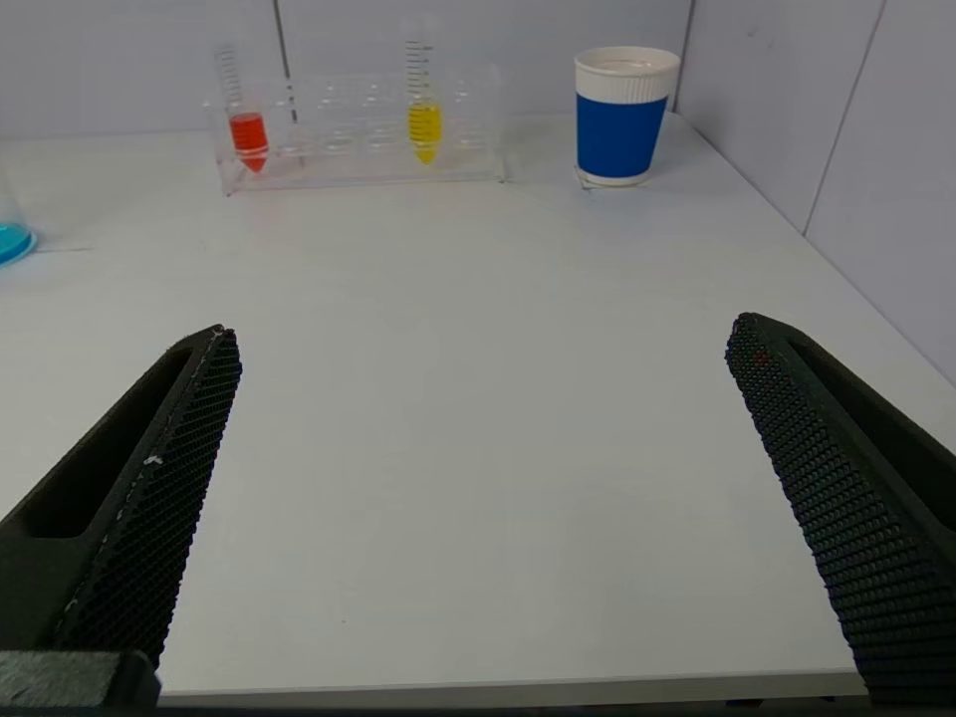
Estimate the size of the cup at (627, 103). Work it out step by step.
Physical span ≈ 11.0 cm
Edge pixels: (627, 46), (627, 185)
Span in pixels = 185 − 46 = 139 px
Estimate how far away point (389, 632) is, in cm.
22.8
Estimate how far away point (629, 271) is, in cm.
41.8
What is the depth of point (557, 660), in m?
0.217
